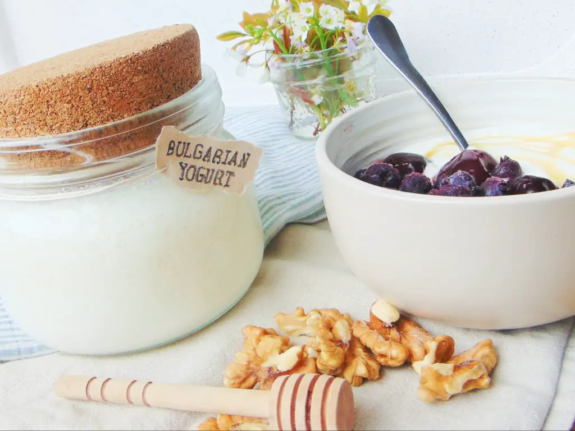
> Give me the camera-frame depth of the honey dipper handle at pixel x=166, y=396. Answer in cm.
32.2
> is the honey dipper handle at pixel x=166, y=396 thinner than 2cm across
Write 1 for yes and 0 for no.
1
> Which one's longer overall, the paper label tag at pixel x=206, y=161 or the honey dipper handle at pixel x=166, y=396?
honey dipper handle
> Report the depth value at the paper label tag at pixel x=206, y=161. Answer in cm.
34.9
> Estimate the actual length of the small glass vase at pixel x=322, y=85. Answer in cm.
6.5
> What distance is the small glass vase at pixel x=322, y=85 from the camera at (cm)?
52.1
